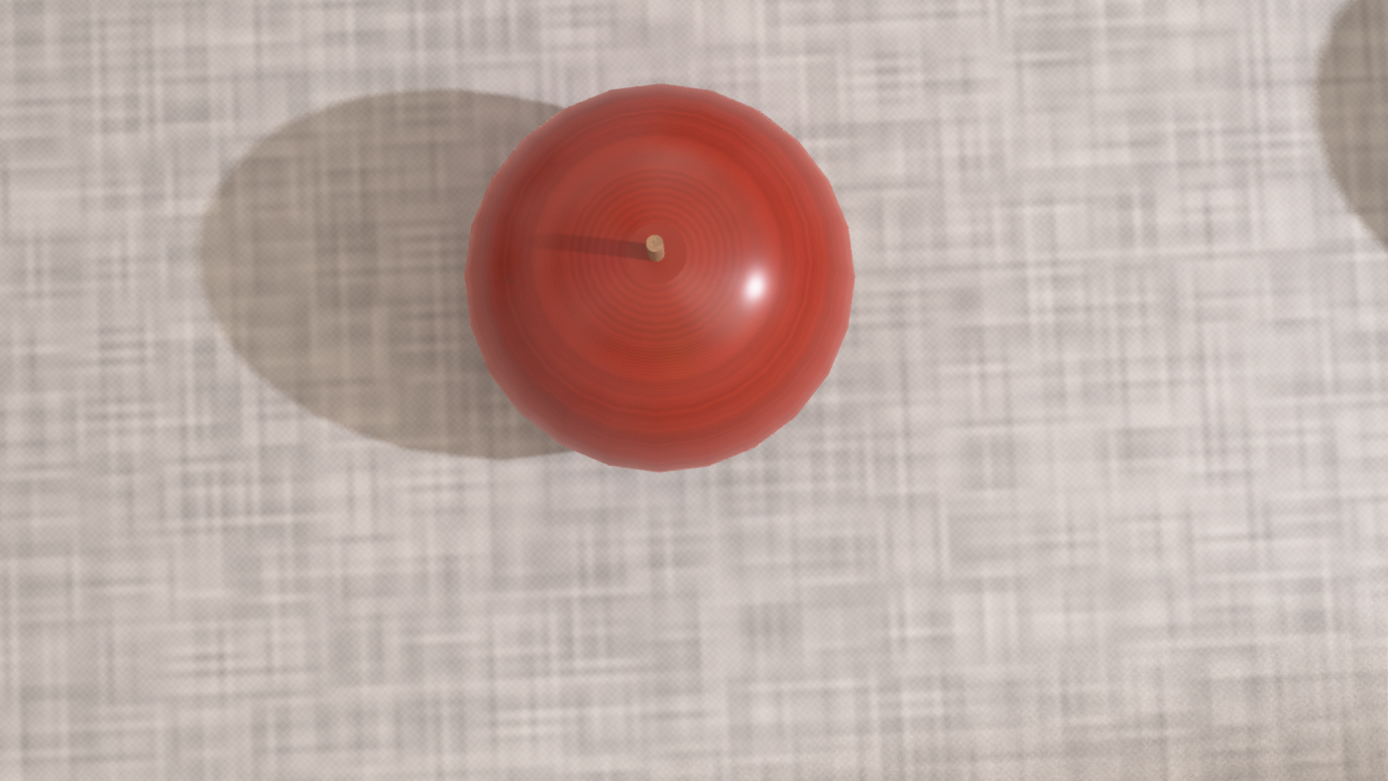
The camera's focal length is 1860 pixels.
Between the point at (924, 269) and the point at (682, 133), the lens is nearest to the point at (682, 133).
From the viewpoint of this photo, the point at (69, 129) is 34.0 cm away.
The straight-line distance between the point at (924, 269) and the point at (527, 119) is 7.8 cm.
In the real scene, the point at (682, 133) and the point at (579, 257) are separated by 2.5 cm, point to point.
Of the point at (527, 119) and the point at (555, 415), the more distant from the viewpoint is the point at (527, 119).
